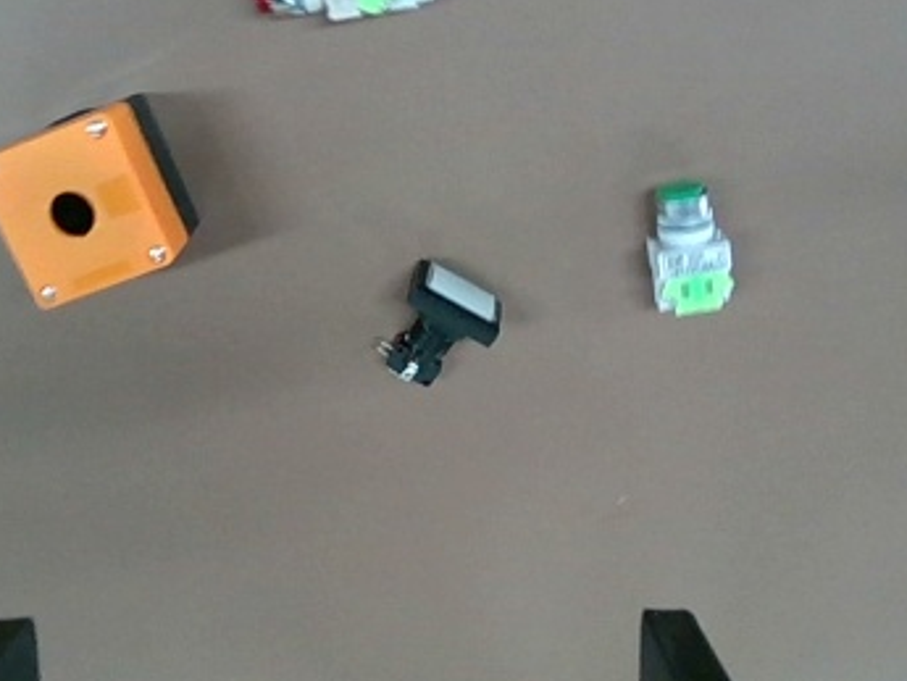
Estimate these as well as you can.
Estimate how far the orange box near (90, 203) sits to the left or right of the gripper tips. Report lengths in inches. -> 5.5 in to the left
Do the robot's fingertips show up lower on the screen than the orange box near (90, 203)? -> yes
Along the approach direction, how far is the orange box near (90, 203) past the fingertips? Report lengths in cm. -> 31.9 cm
